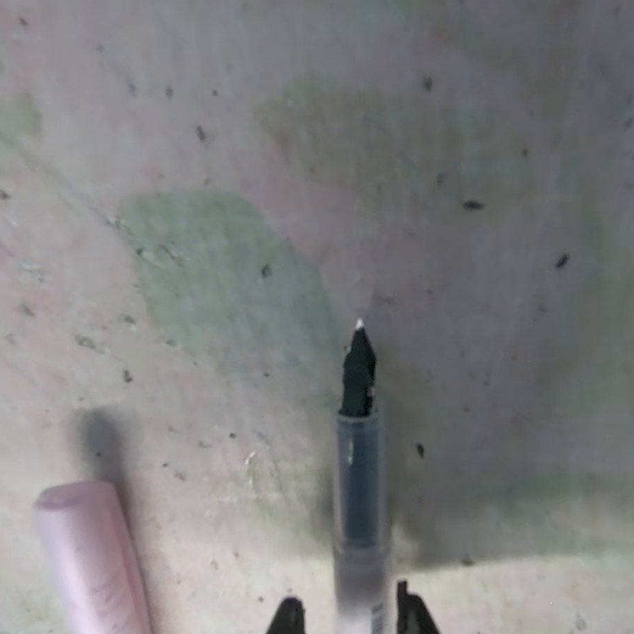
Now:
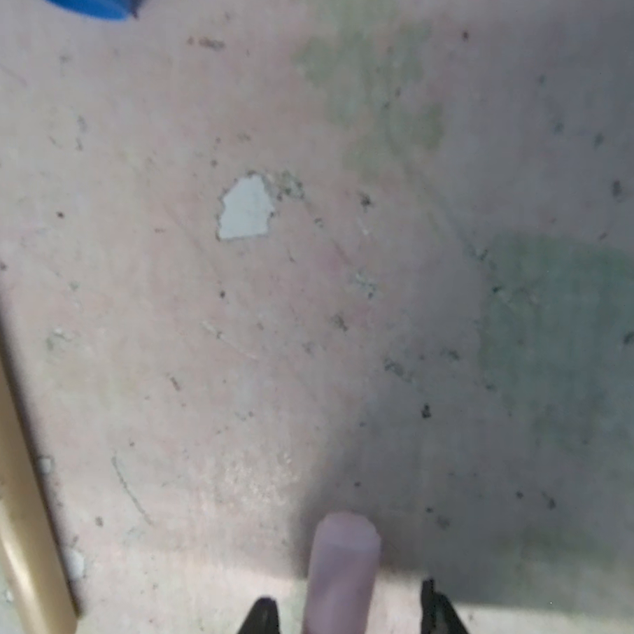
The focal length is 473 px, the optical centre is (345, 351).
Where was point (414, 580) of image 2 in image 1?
[179, 531]
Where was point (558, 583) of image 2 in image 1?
[294, 509]
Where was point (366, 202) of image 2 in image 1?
[4, 196]
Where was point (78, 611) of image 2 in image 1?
out of view
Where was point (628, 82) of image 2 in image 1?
[172, 33]
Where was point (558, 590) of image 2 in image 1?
[296, 516]
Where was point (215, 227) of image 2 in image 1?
out of view
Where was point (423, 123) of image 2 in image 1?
[22, 112]
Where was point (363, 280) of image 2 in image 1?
[32, 268]
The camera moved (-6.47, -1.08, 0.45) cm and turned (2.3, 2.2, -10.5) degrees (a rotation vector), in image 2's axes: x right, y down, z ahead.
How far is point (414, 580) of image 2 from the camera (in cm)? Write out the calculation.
Same point in image 1: (179, 531)
Lens distortion: small, but non-square pixels can throw off triangulation
Estimated depth ≈ 10.2 cm
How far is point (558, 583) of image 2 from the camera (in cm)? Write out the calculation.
Same point in image 1: (294, 509)
Lens distortion: small, but non-square pixels can throw off triangulation
Estimated depth ≈ 9.7 cm
